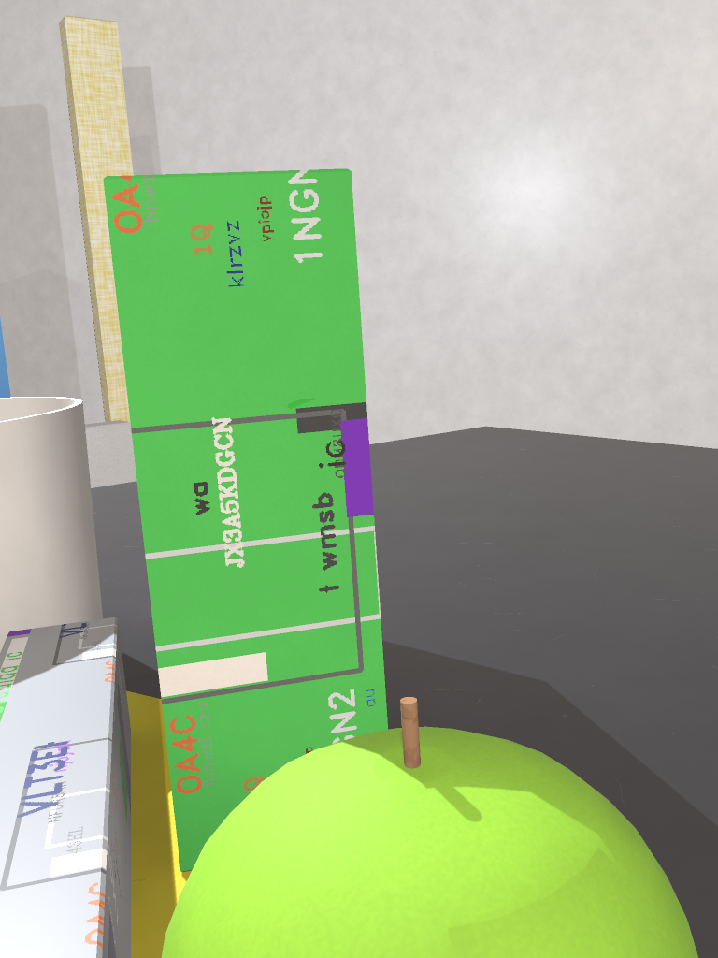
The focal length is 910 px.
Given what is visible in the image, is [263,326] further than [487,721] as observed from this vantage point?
No

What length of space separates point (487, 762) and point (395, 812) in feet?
0.063

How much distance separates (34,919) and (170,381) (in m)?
0.120

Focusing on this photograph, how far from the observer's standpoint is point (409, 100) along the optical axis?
8.828 feet

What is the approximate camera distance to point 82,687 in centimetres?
26.2

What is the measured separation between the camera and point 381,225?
9.136ft

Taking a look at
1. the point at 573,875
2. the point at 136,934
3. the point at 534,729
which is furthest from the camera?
the point at 534,729

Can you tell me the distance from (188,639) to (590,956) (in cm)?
14.2

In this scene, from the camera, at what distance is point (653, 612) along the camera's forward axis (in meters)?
0.423

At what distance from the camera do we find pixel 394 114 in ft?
8.893

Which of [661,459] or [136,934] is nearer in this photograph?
[136,934]

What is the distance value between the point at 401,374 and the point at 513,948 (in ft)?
9.096

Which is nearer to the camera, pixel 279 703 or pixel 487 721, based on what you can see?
pixel 279 703

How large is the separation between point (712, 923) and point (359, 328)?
16.5 centimetres

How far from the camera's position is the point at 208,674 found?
0.237 meters

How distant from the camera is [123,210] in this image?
21.4 centimetres

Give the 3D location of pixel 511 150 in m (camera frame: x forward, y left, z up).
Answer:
(2.631, -0.441, 0.949)

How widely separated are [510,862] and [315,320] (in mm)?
146

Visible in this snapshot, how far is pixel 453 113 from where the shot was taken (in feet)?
8.726

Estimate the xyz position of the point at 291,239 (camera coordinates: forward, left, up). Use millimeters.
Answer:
(225, 17, 59)

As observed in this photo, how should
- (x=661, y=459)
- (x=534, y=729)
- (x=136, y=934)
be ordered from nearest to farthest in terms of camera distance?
(x=136, y=934)
(x=534, y=729)
(x=661, y=459)

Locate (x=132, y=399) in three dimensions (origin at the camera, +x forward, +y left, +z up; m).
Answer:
(0.221, 0.055, 0.019)

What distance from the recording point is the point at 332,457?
0.773 feet
